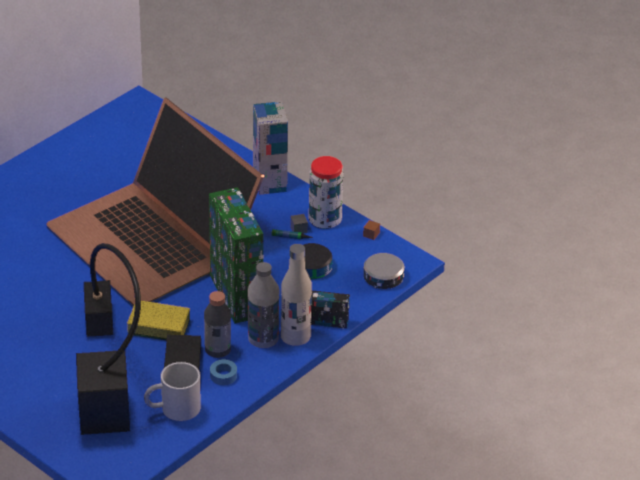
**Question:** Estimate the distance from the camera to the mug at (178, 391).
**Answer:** 3.87 m

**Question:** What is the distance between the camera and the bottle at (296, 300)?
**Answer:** 4.02 m

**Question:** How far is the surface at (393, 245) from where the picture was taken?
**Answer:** 4.34 m

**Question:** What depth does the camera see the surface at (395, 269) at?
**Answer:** 4.23 m

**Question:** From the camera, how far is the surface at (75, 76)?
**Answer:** 4.59 m

